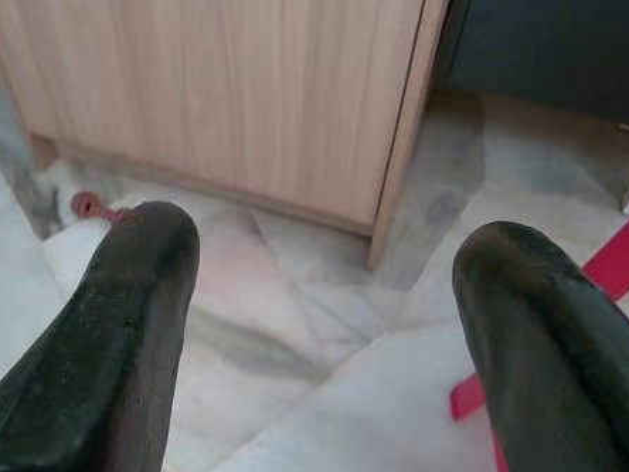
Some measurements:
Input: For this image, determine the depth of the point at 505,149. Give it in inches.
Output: 41.5 in
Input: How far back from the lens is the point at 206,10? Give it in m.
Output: 0.610 m
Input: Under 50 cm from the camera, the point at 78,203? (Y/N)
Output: N
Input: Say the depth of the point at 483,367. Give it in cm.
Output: 9.8 cm
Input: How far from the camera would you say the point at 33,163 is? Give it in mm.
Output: 929 mm
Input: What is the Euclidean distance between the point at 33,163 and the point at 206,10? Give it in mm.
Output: 489 mm
